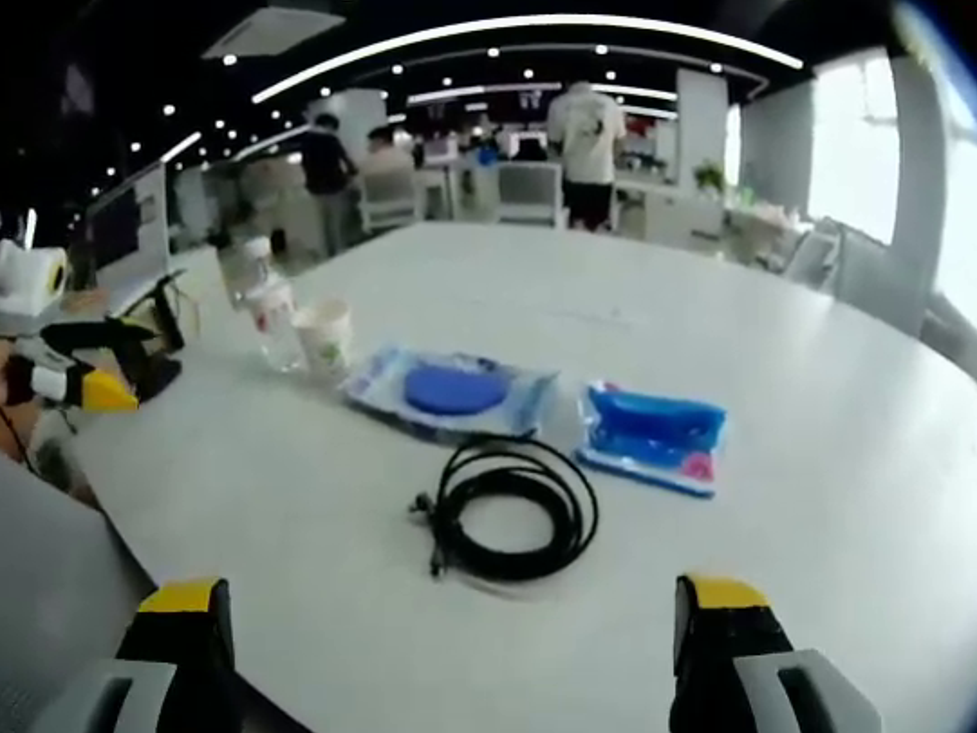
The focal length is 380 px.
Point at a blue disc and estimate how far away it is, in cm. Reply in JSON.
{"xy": [432, 389], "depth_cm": 38.7}
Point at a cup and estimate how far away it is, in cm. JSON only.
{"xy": [324, 329], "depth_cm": 39.9}
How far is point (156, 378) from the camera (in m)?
0.469
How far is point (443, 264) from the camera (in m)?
0.766
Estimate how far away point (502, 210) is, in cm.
224.1
